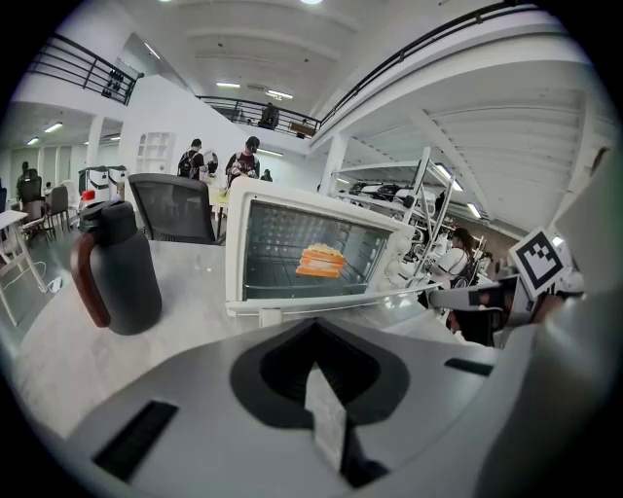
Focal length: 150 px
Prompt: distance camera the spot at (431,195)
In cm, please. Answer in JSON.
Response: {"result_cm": 119.8}

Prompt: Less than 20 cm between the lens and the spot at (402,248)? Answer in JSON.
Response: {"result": false}

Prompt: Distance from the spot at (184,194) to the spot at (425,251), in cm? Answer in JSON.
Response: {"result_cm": 210.6}

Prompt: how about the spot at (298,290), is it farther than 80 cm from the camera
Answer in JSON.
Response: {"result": false}

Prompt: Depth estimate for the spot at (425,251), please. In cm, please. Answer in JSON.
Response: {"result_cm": 144.5}

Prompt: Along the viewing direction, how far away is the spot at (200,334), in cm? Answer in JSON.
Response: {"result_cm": 20.6}

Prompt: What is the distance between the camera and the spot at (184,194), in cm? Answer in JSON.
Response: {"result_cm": 49.1}

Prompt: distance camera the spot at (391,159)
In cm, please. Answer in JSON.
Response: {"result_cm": 346.6}

